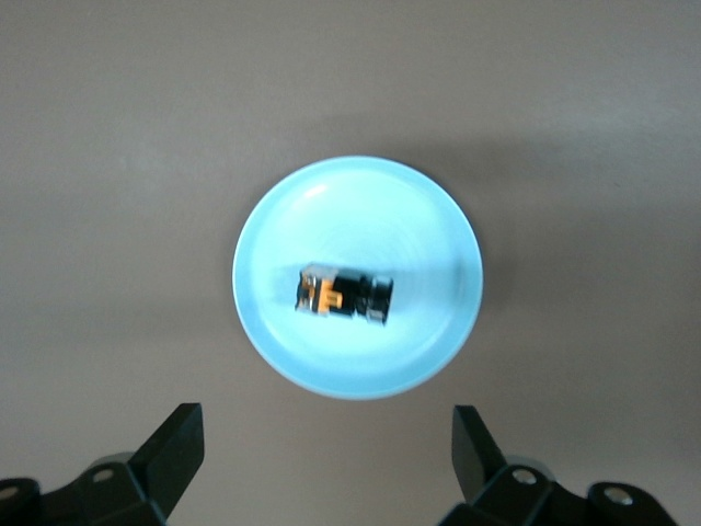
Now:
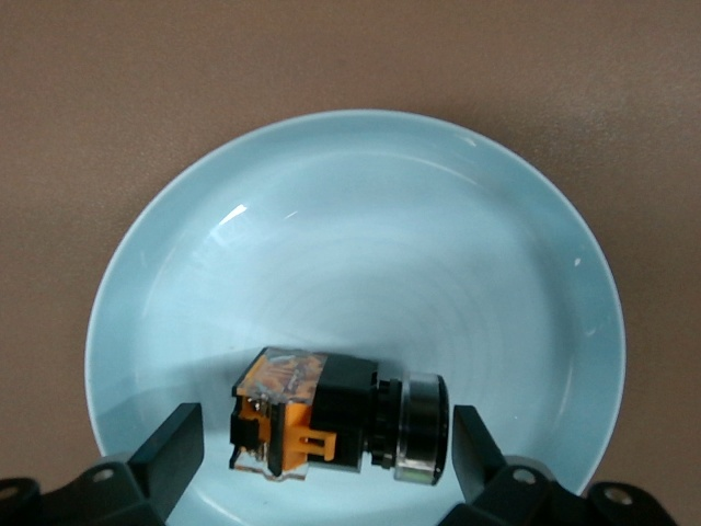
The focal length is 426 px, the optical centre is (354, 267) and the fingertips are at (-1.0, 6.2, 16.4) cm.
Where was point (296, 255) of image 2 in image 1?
[331, 219]
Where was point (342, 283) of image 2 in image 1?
[351, 233]
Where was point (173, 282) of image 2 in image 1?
[273, 227]
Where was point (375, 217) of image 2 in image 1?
[369, 204]
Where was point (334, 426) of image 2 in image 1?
[341, 290]
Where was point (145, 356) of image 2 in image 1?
[258, 262]
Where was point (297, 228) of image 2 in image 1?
[332, 206]
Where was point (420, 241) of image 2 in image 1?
[391, 218]
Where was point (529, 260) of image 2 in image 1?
[442, 232]
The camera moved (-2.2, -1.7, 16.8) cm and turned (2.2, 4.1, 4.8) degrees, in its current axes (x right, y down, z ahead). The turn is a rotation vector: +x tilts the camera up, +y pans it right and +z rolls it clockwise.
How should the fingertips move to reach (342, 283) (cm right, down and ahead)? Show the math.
Match in image 1: (351, 233)
Lens distortion: small
Without the rotation = (351, 233) rotated by (-2.2, -4.1, -4.8) degrees = (318, 251)
Parallax in y = 251 - 283 = -32 px
Pixels from centre = 251 - 267 = -16 px
Depth = (focal length * move down - pixels from centre * move ahead) / parallax = (426 * (-1.7) - (-16) * 16.8) / (-32) = (-724.2 - (-268.8)) / (-32) = -455.4 / (-32) = 14.2 cm
Right of the camera = (x - centre x) * depth / focal length = (342 - 354) * 14.2 / 426 = -0.4 cm
Down from the camera = (y - centre y) * depth / focal length = (283 - 267) * 14.2 / 426 = 0.5 cm
From the fingertips = (right, down, depth) - fingertips = (-0.4, 0.5, 14.2) - (-1.0, 6.2, 16.4) = (0.6, -5.7, -2.2) cm
Between the fingers? no
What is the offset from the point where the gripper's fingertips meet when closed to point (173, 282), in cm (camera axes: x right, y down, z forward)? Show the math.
Match in image 1: (273, 227)
Lens distortion: small
Without the rotation = (273, 227) rotated by (-2.2, -4.1, -4.8) degrees = (239, 251)
Parallax in x = 239 - 173 = 66 px
Pixels from centre = 239 - 354 = -115 px
Depth = (focal length * move right - pixels from centre * move ahead) / parallax = (426 * (-2.2) - (-115) * 16.8) / 66 = (-937.2 - (-1932)) / 66 = 994.8 / 66 = 15.1 cm
Right of the camera = (x - centre x) * depth / focal length = (173 - 354) * 15.1 / 426 = -6.4 cm
Down from the camera = (y - centre y) * depth / focal length = (282 - 267) * 15.1 / 426 = 0.5 cm
From the fingertips = (right, down, depth) - fingertips = (-6.4, 0.5, 15.1) - (-1.0, 6.2, 16.4) = (-5.4, -5.7, -1.3) cm
Between the fingers? no
